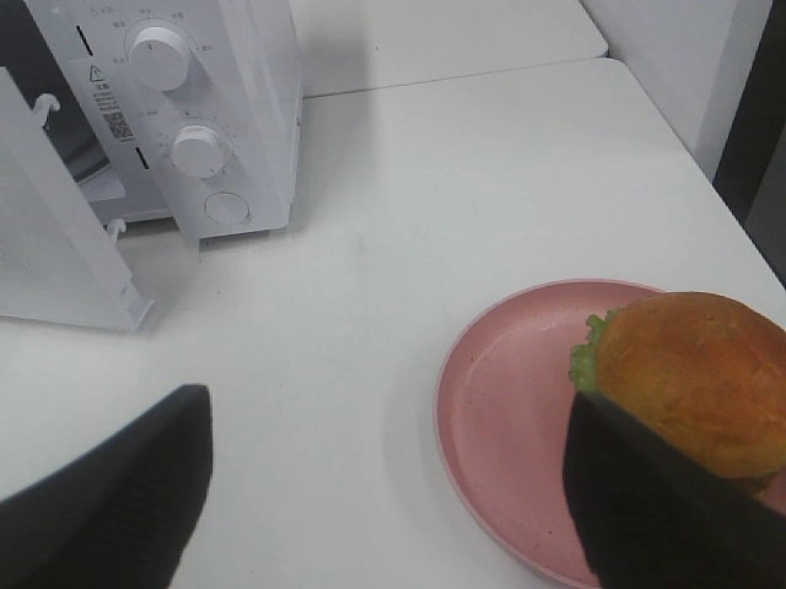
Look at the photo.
How much more must the gripper move forward for its fingers to be level with the burger at (694, 374)? Roughly is fine. 134 mm
State whether the pink plate at (504, 405) appears left or right of the gripper. Right
Along the approach vector, what's the offset from the TCP to the pink plate at (504, 405)? Roughly is fine. 230 mm
The burger at (694, 374): left or right of the hand? Right
